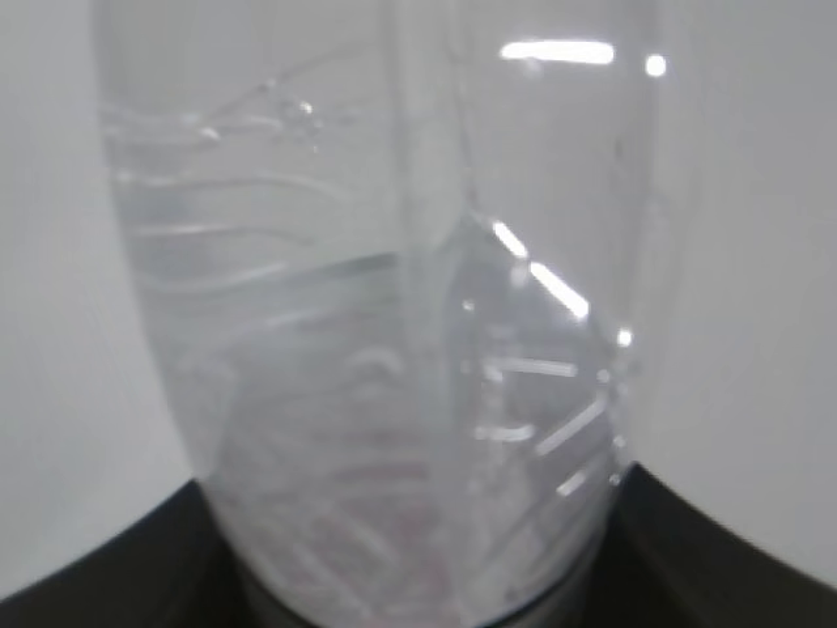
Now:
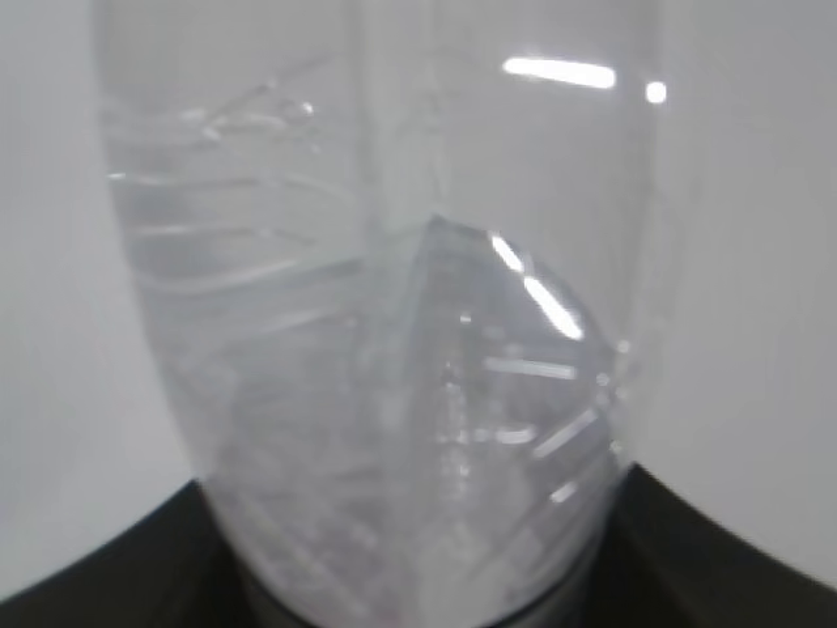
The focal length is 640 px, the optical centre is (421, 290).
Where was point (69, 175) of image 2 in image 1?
[81, 192]
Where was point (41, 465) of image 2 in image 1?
[66, 477]
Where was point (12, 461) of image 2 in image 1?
[38, 474]
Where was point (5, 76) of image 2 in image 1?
[13, 97]
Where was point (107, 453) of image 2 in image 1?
[132, 463]
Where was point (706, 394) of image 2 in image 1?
[727, 379]
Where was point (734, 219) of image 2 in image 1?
[748, 200]
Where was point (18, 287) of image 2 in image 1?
[36, 303]
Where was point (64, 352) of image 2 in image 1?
[84, 366]
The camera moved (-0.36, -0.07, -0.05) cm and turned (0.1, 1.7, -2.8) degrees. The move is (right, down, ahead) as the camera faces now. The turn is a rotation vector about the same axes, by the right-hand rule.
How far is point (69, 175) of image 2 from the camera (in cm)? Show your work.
Same point in image 1: (81, 192)
Lens distortion: small
With the camera's turn undone = (81, 192) rotated by (-0.1, -1.7, 2.8) degrees = (62, 174)
Shift in x = 62 - 69 = -7 px, too small to triangulate
Depth by eye ≈ 31.7 cm
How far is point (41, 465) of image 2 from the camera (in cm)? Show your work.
Same point in image 1: (66, 477)
Lens distortion: small
With the camera's turn undone = (66, 477) rotated by (-0.1, -1.7, 2.8) degrees = (32, 463)
Shift in x = 32 - 41 = -9 px, too small to triangulate
Depth by eye ≈ 28.7 cm
